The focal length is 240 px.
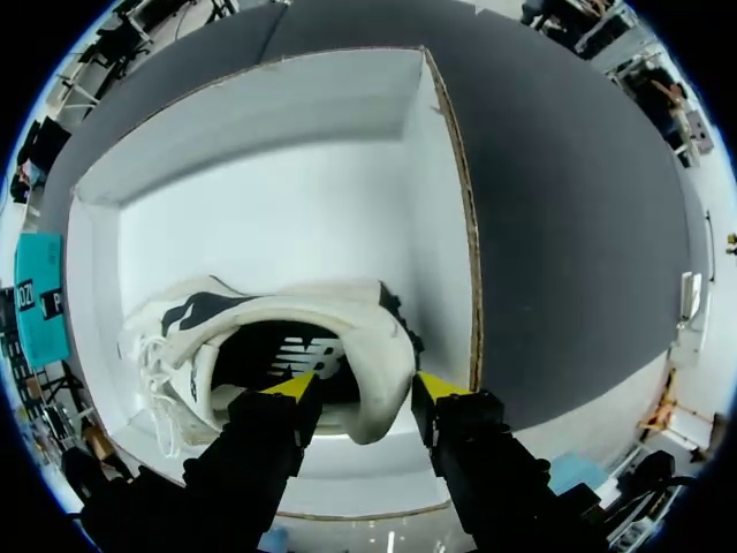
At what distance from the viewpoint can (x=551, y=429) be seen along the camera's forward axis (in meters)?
0.217

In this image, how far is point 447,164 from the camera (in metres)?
0.107

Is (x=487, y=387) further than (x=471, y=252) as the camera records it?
Yes

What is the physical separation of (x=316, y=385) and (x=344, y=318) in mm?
36

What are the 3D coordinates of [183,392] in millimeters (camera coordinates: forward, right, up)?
(95, -102, -61)

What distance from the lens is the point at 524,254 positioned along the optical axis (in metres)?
0.201

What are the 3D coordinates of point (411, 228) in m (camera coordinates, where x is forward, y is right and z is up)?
(0.195, 0.035, 0.044)

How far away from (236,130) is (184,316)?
0.152 meters

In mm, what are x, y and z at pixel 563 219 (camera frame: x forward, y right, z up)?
(200, 217, 71)

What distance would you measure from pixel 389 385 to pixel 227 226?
195 mm

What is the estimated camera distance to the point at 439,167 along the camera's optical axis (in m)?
0.119

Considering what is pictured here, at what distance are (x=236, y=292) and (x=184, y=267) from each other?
0.240 feet

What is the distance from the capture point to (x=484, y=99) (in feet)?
0.632

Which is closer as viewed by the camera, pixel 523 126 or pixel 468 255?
pixel 468 255

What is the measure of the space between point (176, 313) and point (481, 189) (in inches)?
10.78

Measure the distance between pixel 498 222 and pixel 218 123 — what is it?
0.256m

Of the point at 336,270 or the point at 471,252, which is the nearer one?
the point at 471,252

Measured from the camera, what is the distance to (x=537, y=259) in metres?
0.201

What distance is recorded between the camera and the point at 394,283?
19.5 centimetres

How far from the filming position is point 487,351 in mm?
204

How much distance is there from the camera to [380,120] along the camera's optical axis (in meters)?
0.172
